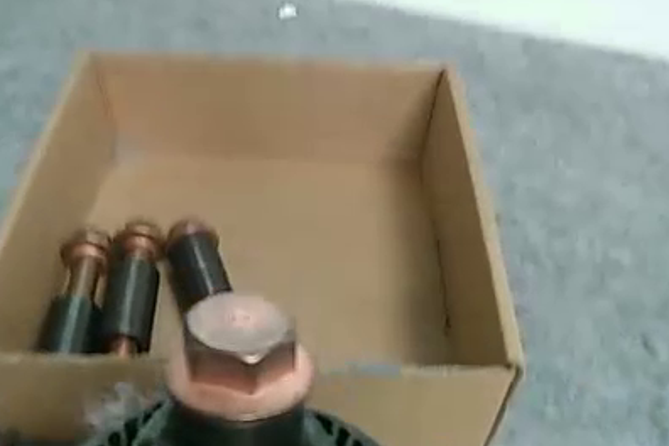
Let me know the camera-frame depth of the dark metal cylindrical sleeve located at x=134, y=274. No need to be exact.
Approximately 27 centimeters.
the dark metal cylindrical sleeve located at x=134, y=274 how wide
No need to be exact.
Approximately 2 centimeters.
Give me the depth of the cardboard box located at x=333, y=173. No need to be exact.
Approximately 34 centimeters.
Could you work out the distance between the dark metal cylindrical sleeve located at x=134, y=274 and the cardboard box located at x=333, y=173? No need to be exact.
Approximately 11 centimeters.
